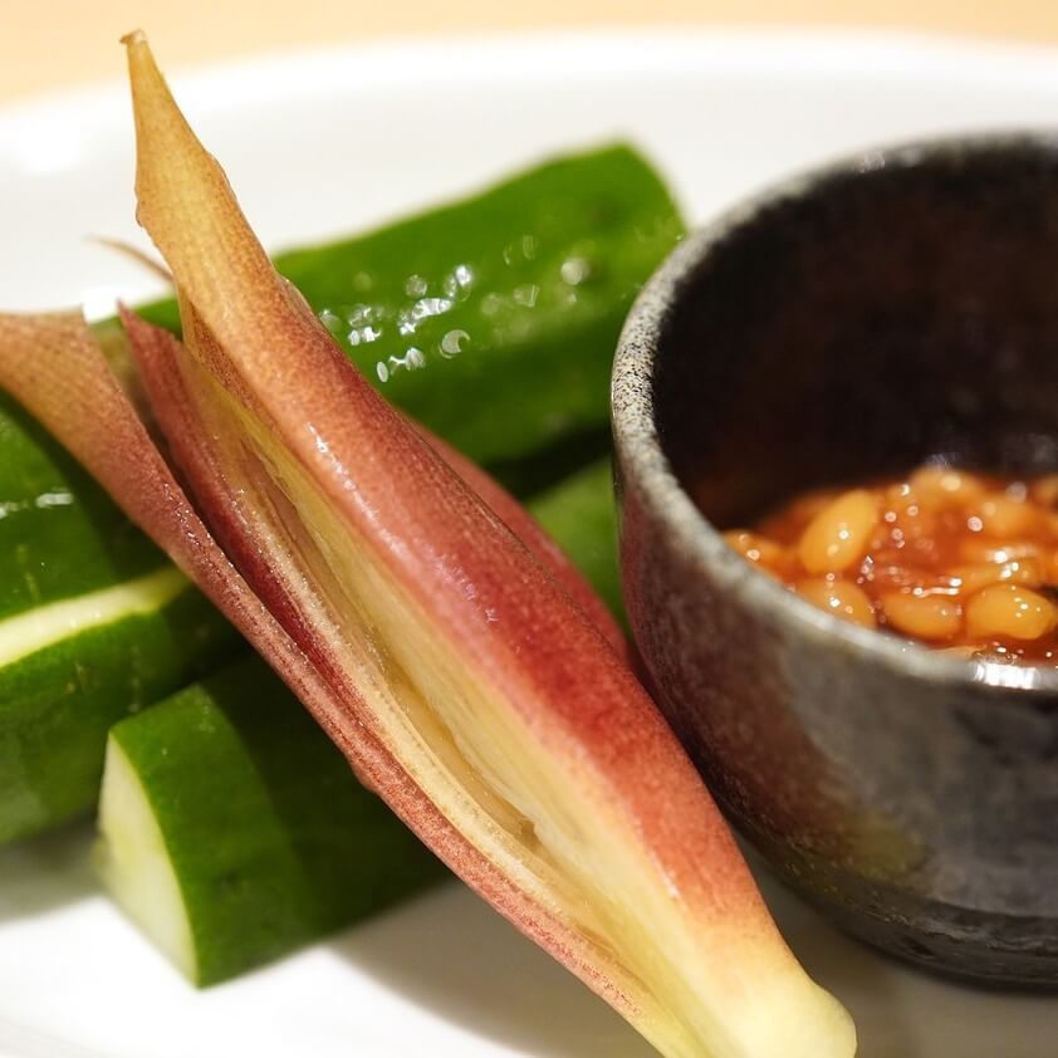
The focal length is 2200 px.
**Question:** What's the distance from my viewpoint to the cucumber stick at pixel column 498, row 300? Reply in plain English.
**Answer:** 21.5cm, roughly.

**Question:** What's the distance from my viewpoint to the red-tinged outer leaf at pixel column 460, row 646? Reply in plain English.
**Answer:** 16.4cm, roughly.

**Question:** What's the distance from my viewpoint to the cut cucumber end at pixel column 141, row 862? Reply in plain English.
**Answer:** 18.6cm, roughly.

